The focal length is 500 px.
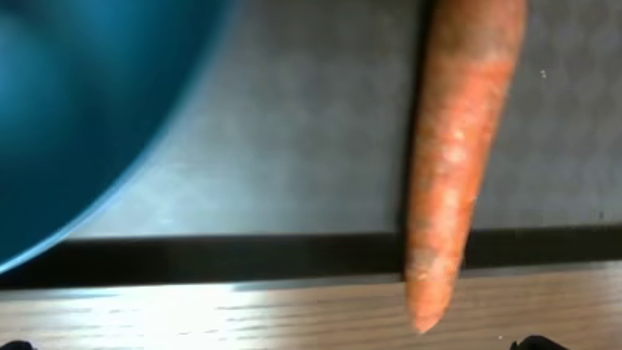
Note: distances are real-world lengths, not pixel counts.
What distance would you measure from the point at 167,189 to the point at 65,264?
0.145 ft

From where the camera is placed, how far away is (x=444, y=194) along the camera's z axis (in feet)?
0.584

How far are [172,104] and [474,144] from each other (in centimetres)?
10.2

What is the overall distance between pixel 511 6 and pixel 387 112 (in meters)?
0.053

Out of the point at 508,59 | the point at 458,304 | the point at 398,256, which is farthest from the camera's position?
the point at 458,304

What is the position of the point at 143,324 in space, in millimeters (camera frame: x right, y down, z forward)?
(-68, 61, 197)

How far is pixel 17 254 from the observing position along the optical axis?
4.56 inches

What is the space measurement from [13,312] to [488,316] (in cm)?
21.2

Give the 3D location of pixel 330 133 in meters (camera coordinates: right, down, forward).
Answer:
(0.007, -0.015, 0.187)

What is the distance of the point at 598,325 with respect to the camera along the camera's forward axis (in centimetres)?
27.8

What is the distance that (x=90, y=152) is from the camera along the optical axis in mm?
128

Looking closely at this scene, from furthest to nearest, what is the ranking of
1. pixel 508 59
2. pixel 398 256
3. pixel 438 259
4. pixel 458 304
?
pixel 458 304 > pixel 398 256 > pixel 438 259 > pixel 508 59

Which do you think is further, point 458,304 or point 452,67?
point 458,304

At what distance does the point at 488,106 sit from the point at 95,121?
121mm

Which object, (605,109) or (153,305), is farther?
(605,109)

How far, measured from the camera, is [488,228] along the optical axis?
0.747ft

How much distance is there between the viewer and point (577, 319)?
0.888ft

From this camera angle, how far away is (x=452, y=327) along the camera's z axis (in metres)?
0.247

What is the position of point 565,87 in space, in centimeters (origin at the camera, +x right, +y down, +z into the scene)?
(10.1, -3.5, 21.0)

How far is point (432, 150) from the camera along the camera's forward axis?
176 mm

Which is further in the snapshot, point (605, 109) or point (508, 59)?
point (605, 109)

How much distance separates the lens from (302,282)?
0.189 m

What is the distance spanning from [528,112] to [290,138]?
99 millimetres
